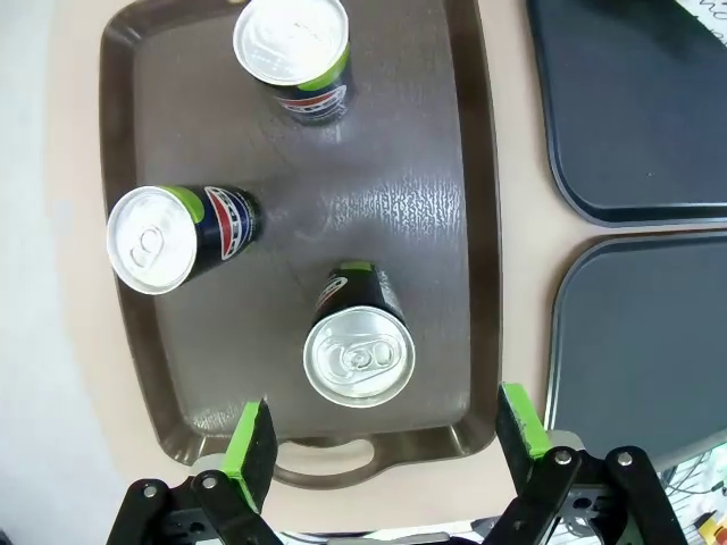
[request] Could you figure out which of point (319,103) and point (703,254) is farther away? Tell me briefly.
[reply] Point (703,254), by depth.
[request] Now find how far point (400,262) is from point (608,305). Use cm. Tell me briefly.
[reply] Approximately 18.7 cm.
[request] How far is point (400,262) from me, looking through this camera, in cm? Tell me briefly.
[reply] That's 30.1 cm.
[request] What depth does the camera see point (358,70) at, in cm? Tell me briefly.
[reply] Approximately 27.0 cm.
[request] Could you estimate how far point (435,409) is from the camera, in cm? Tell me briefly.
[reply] About 32.7 cm from the camera.
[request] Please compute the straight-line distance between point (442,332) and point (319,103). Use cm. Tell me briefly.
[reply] Looks like 19.0 cm.
